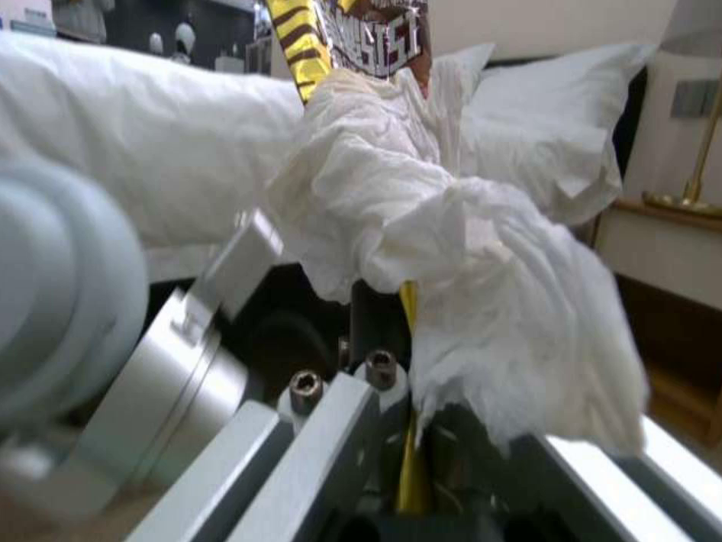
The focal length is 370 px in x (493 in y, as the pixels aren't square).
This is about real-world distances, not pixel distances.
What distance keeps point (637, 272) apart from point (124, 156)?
4.170ft

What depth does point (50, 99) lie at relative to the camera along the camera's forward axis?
44.8cm

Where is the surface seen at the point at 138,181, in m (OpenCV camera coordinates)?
(-0.305, -0.092, 0.506)

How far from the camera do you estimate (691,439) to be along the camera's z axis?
97.9 centimetres

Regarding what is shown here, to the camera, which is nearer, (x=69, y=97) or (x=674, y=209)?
(x=69, y=97)

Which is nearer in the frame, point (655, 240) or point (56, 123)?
point (56, 123)

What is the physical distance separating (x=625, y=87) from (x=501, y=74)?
53.5 cm

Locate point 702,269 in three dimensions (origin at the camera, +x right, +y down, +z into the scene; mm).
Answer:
(889, -4, 953)

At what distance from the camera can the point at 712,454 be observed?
0.953 m

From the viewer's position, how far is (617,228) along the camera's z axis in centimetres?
111.1

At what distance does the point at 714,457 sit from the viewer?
94.2 cm

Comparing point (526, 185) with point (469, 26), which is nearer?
point (526, 185)

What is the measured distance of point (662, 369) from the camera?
1.119m

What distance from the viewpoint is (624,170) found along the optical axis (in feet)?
4.702

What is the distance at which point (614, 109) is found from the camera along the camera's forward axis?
4.376 feet

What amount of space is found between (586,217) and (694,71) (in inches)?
25.17

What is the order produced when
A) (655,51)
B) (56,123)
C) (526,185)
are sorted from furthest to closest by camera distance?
(655,51) > (526,185) > (56,123)

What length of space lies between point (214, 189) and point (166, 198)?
0.065 metres

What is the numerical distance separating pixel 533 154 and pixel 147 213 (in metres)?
0.946

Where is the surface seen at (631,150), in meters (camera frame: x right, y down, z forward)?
(1.054, -0.351, 1.425)

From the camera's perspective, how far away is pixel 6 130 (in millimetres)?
432

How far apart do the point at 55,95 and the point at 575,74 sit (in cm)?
155.9

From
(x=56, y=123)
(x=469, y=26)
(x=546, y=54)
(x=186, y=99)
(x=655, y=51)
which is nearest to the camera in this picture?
(x=56, y=123)
